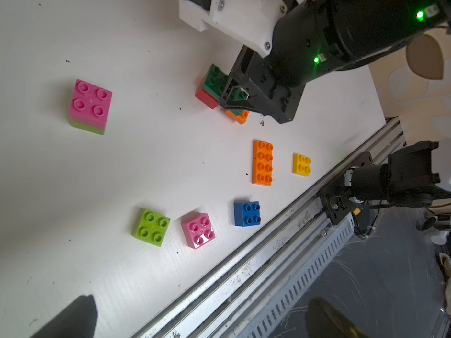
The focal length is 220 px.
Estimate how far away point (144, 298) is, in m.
0.245
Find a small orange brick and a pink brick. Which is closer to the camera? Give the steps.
Small orange brick: pixel (263, 149), depth ≈ 33.5 cm
Pink brick: pixel (198, 231), depth ≈ 26.4 cm
Depths: 26.4 < 33.5
Answer: pink brick
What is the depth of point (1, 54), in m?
0.203
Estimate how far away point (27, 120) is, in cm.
20.9
